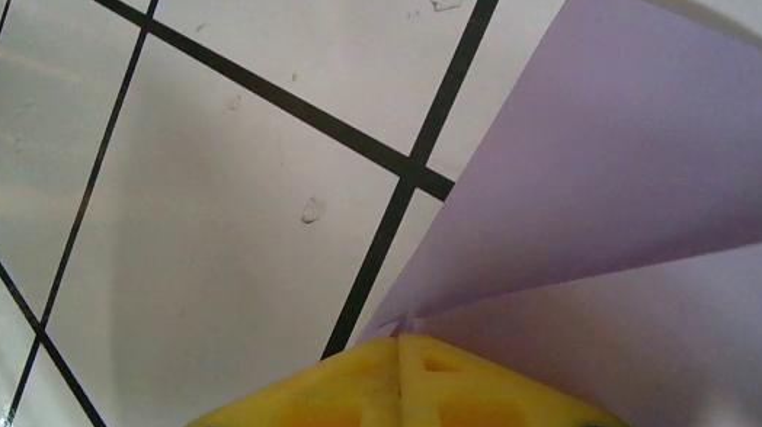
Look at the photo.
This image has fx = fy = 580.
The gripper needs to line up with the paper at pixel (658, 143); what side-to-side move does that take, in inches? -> Right by 1.4 inches.
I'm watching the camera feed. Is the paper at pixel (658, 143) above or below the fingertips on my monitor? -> Above.
